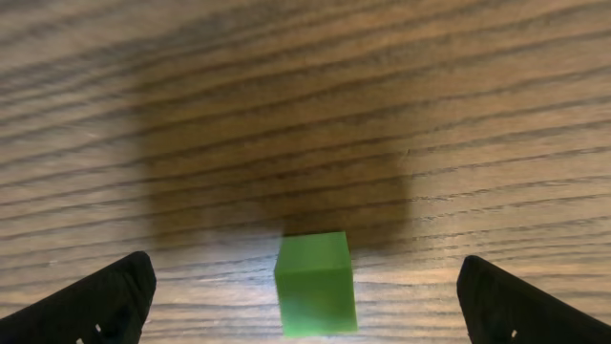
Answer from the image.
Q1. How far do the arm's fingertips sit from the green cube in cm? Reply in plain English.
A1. From the end effector fingertips to the green cube it is 1.0 cm.

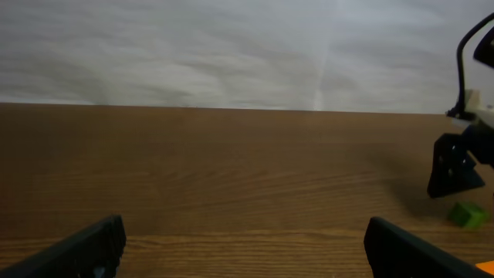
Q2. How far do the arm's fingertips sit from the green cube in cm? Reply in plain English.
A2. From the end effector fingertips to the green cube it is 39.4 cm.

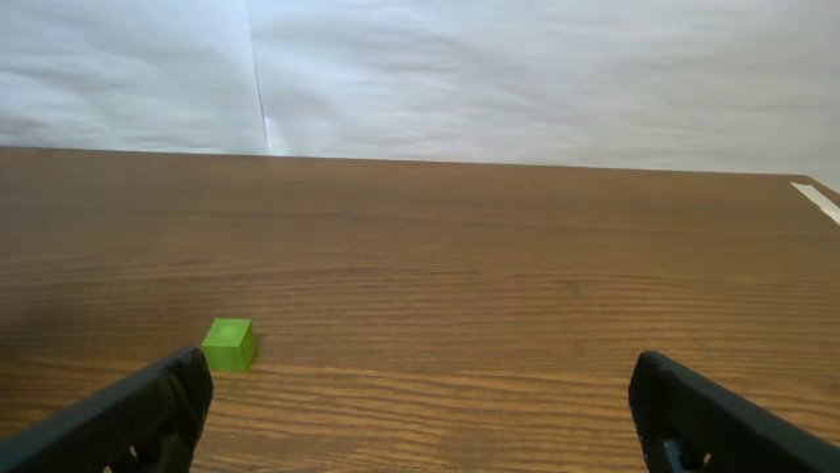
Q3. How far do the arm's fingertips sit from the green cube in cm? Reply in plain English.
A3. From the end effector fingertips to the green cube it is 23.9 cm.

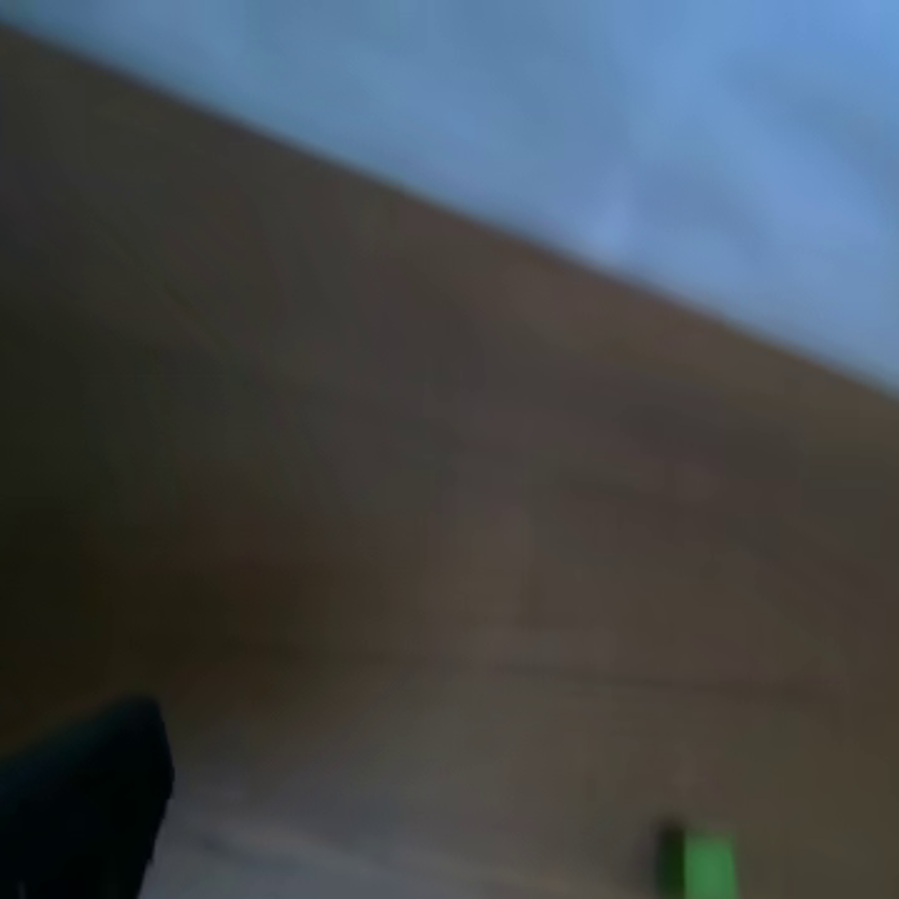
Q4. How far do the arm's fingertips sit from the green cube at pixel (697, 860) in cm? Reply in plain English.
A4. From the end effector fingertips to the green cube at pixel (697, 860) it is 33.0 cm.

